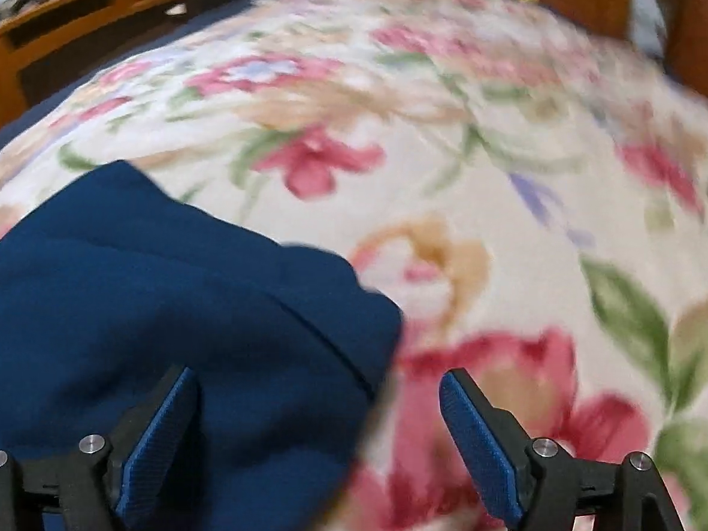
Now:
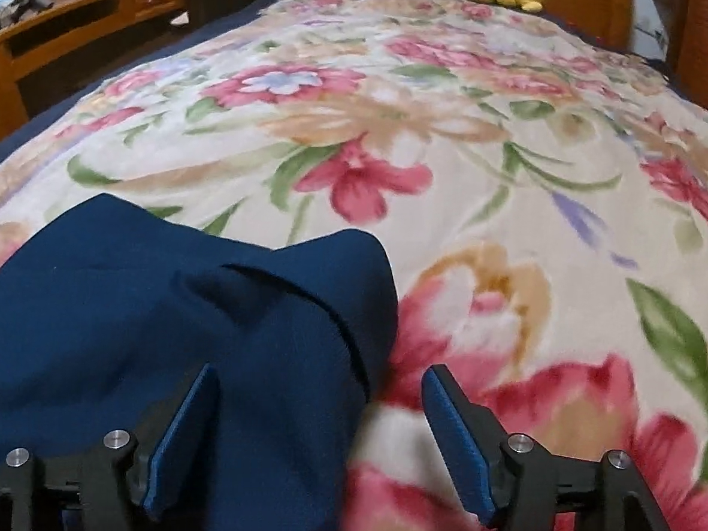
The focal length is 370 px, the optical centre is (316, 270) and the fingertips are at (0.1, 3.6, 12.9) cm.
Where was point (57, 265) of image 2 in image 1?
[56, 241]
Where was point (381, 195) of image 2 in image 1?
[333, 174]
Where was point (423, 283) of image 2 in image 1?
[361, 253]
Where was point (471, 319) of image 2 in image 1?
[401, 286]
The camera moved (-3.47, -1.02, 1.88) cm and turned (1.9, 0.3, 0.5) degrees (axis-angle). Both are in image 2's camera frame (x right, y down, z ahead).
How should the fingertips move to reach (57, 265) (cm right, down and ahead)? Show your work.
Match in image 1: (56, 241)
Lens distortion: too large to triangulate
Depth by eye ~ 17.3 cm
Right of the camera ~ -14.7 cm
Down from the camera ~ -0.3 cm
From the fingertips = (right, down, depth) - fingertips = (-14.7, -0.3, 17.3) - (0.1, 3.6, 12.9) = (-14.8, -3.9, 4.4) cm
Would closing now pinch that exact spot? no
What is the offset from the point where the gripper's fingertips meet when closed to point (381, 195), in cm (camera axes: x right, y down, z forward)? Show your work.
Match in image 1: (333, 174)
Lens distortion: small
With the camera's turn undone = (333, 174) rotated by (-1.9, -0.3, -0.5) degrees = (330, 187)
Parallax in x = 330 - 381 = -51 px
Pixels from centre = 330 - 316 = 14 px
Depth = (focal length * move right - pixels from centre * move ahead) / parallax = (370 * (-3.47) - 14 * 1.88) / (-51) = (-1283.9 - 26.32) / (-51) = -1310.22 / (-51) = 25.7 cm
Right of the camera ~ 4.6 cm
Down from the camera ~ -5.4 cm
From the fingertips = (right, down, depth) - fingertips = (4.6, -5.4, 25.7) - (0.1, 3.6, 12.9) = (4.5, -9.0, 12.8) cm
Would closing now pinch that exact spot? no
